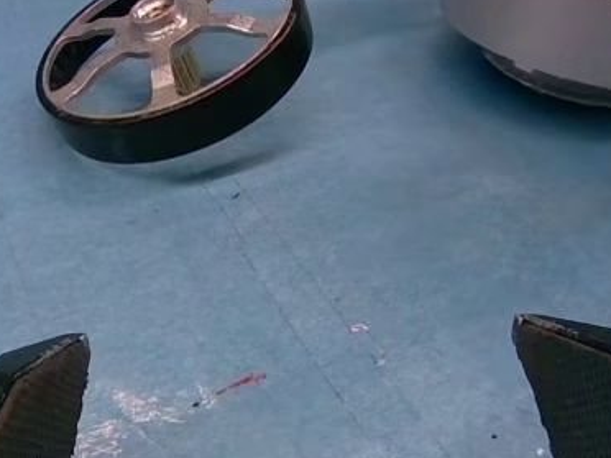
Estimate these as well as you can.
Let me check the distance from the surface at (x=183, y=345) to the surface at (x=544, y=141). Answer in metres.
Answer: 0.130
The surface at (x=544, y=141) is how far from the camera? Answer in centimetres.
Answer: 20.6
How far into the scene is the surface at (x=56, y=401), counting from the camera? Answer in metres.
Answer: 0.087
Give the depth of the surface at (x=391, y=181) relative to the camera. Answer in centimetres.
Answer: 18.8
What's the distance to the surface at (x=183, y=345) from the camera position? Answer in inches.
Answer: 5.6
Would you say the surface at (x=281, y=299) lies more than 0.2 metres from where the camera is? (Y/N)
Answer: N.
